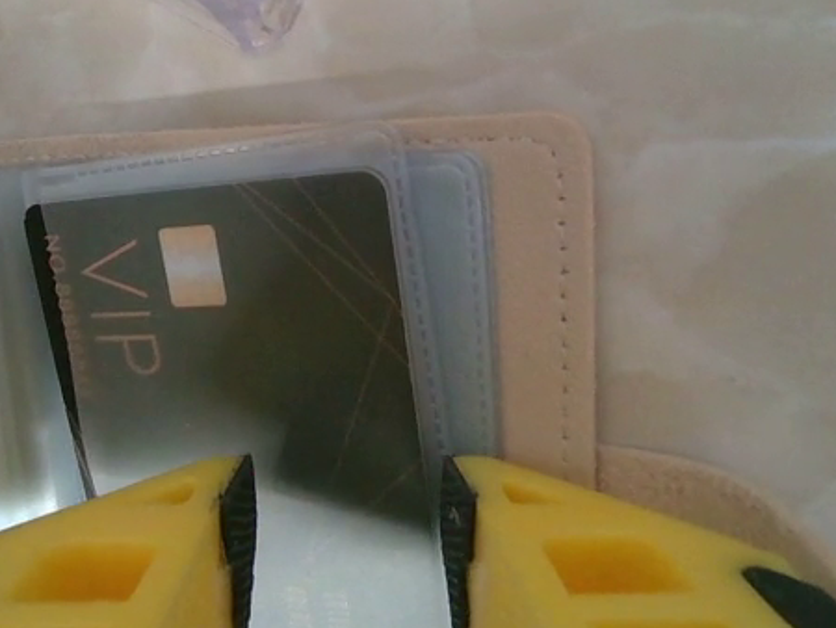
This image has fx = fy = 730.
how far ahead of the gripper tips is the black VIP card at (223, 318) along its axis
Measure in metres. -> 0.016 m.
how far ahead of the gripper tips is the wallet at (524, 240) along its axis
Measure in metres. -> 0.010 m.
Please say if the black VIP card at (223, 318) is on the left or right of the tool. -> Left.
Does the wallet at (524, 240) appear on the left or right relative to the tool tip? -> Right.
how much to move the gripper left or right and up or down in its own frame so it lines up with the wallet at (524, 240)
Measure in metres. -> Right 0.021 m, up 0.031 m.
